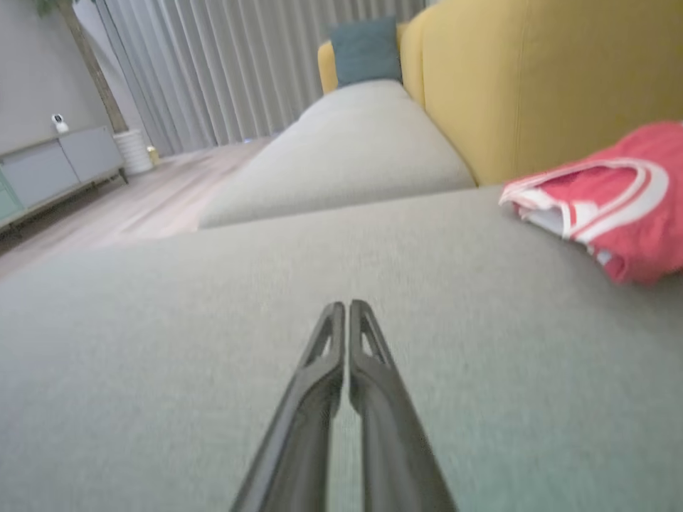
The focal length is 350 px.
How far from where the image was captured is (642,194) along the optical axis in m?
0.21

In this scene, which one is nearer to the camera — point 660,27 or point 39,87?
point 660,27

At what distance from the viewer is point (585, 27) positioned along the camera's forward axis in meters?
0.46

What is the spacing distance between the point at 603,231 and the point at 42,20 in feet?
12.88

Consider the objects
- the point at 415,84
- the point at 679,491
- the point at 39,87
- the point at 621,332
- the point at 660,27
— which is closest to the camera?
the point at 679,491

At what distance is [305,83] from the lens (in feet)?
11.72

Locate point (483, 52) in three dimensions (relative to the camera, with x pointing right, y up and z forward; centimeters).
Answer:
(23.6, 33.8, 60.2)

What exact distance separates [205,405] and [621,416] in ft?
0.74

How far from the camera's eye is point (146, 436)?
0.661 ft

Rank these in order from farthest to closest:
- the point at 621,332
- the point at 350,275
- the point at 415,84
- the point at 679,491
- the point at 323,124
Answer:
1. the point at 415,84
2. the point at 323,124
3. the point at 350,275
4. the point at 621,332
5. the point at 679,491

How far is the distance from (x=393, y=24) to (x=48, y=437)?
116.74 inches

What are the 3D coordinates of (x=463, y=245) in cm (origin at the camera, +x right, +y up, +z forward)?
(10.6, 0.9, 30.7)

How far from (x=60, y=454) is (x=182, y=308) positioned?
0.436 feet

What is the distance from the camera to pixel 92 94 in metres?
3.11

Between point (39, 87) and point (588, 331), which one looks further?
point (39, 87)

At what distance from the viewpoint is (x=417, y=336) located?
0.22 metres

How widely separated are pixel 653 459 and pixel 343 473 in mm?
140

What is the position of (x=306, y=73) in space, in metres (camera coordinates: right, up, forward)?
(-0.334, 1.761, 3.530)

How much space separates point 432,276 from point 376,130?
0.73 metres

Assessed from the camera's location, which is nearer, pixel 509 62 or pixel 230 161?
pixel 509 62

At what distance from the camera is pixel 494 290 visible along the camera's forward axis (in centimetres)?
24.7

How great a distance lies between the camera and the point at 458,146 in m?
0.83

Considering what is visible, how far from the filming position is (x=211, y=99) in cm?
369.7
